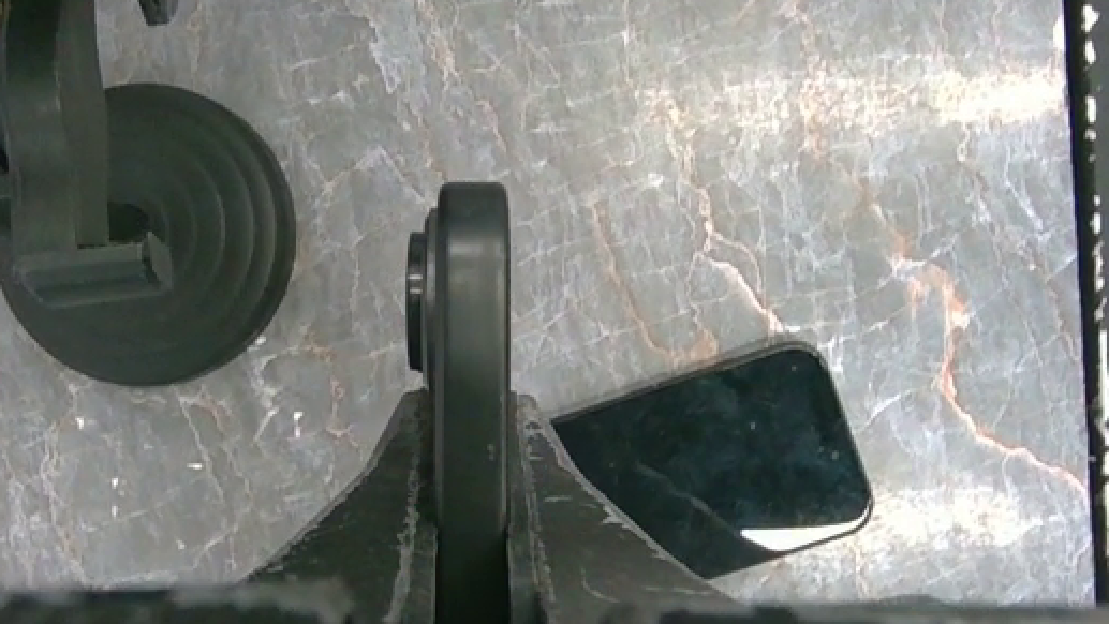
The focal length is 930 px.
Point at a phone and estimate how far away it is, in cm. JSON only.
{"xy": [719, 457], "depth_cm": 33.0}
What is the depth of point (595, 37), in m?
0.344
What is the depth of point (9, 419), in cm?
35.5
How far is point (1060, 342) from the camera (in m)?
0.332
